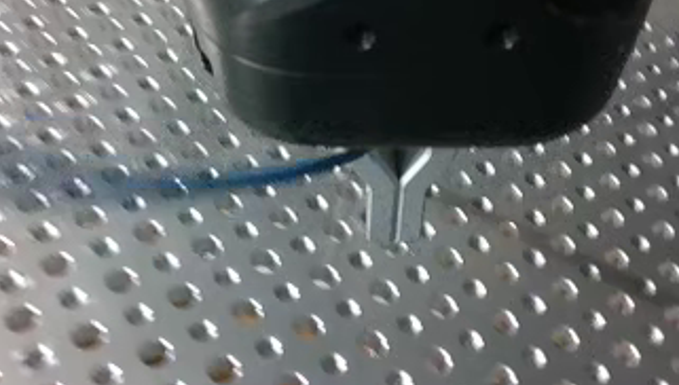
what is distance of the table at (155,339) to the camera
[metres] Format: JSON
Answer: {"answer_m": 0.184}
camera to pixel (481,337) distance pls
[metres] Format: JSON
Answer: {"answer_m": 0.200}
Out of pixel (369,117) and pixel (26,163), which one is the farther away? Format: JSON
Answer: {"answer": "pixel (26,163)"}
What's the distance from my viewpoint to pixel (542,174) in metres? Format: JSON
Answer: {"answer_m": 0.255}
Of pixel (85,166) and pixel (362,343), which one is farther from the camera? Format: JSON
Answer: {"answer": "pixel (85,166)"}
